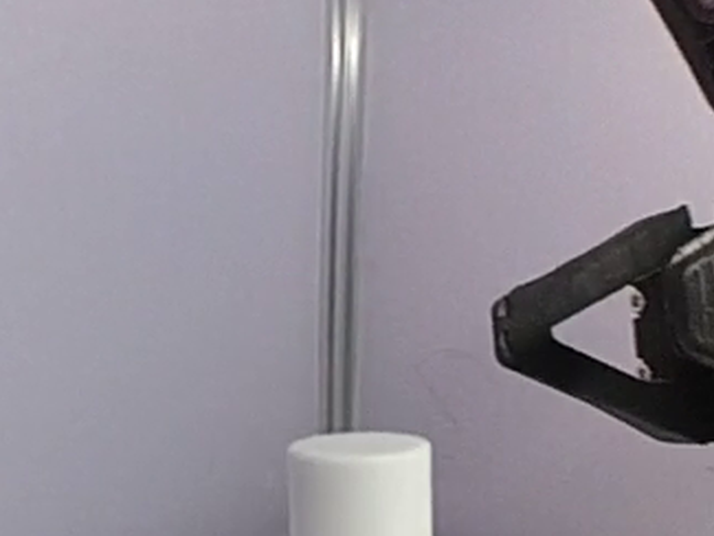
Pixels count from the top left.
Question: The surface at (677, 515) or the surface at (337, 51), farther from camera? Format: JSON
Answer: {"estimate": "surface at (337, 51)"}

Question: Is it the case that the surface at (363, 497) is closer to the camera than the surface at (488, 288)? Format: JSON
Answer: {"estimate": true}

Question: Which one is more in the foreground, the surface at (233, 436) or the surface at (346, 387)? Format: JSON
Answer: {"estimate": "surface at (233, 436)"}

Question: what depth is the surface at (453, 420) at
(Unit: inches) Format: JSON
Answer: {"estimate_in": 32.3}

